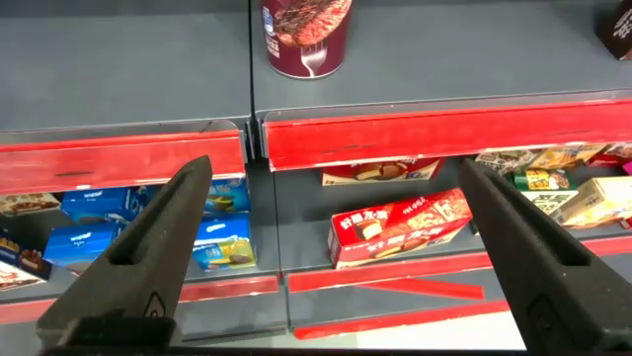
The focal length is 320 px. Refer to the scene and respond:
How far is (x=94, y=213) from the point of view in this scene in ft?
1.57

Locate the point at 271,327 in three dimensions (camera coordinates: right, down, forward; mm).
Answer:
(-110, 382, 823)

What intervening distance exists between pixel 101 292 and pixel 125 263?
0.01m

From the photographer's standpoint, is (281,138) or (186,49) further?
(186,49)

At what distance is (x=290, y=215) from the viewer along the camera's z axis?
22.81 inches

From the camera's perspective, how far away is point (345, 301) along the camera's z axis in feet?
2.69

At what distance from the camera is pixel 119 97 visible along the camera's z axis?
0.27 meters

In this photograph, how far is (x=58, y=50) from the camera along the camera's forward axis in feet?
0.96

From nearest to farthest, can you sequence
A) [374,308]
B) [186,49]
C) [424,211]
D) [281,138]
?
[281,138]
[186,49]
[424,211]
[374,308]

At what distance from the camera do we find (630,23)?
26.5cm

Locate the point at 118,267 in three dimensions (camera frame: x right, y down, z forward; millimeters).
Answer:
(-45, 21, 75)

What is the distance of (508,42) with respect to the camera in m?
0.28

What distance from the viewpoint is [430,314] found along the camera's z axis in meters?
0.83

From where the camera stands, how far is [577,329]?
68 mm

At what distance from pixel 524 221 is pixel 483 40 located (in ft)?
0.81

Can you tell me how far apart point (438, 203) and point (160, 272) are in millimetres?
480

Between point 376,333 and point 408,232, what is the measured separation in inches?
20.56

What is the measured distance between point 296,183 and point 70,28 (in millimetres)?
397

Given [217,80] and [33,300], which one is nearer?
[217,80]

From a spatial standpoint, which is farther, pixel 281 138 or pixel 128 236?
pixel 281 138

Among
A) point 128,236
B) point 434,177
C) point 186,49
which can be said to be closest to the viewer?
point 128,236

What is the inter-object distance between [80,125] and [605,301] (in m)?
0.32

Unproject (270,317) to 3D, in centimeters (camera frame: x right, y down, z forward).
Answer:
(-11.1, 35.3, 81.6)
